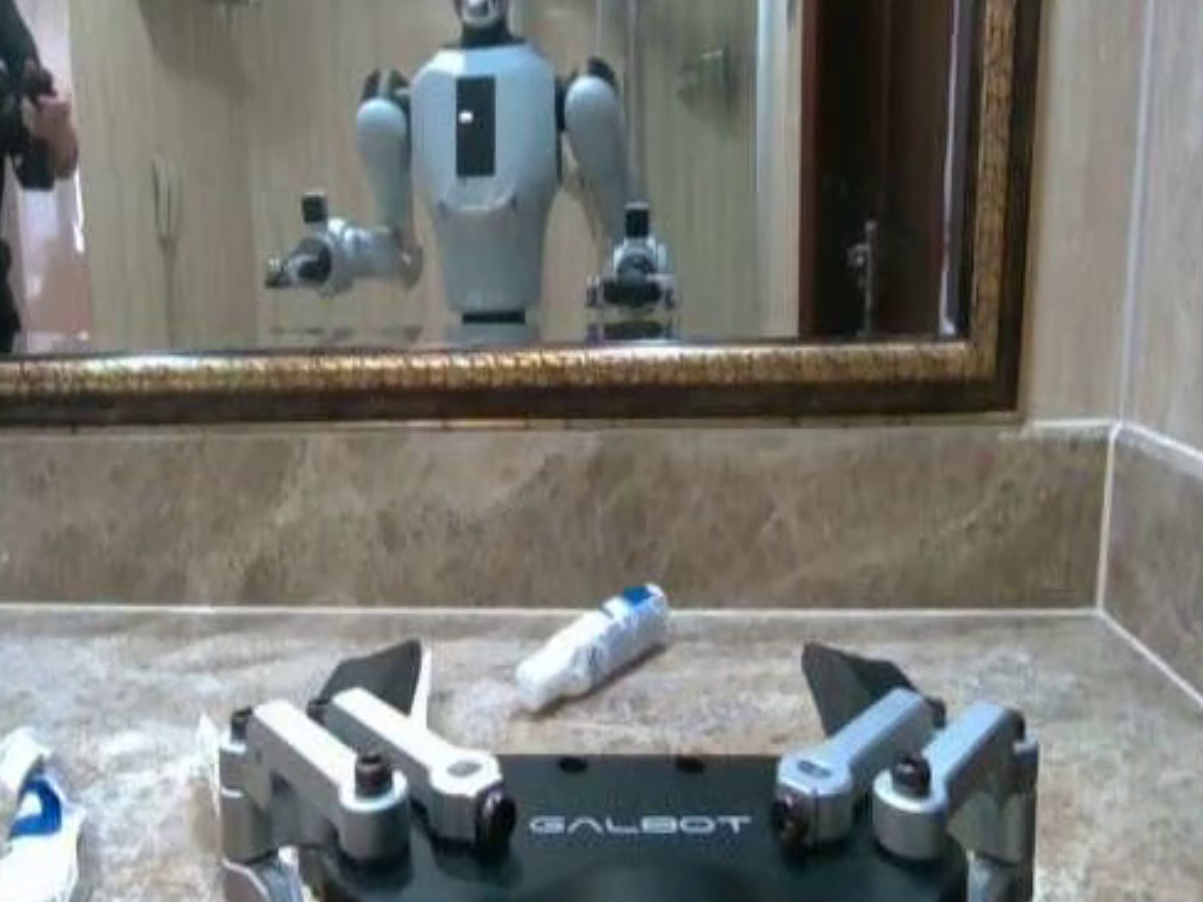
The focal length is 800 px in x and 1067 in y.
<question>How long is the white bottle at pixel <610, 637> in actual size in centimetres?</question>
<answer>13.5 cm.</answer>
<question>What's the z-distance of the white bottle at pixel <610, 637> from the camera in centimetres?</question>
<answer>60.1 cm.</answer>
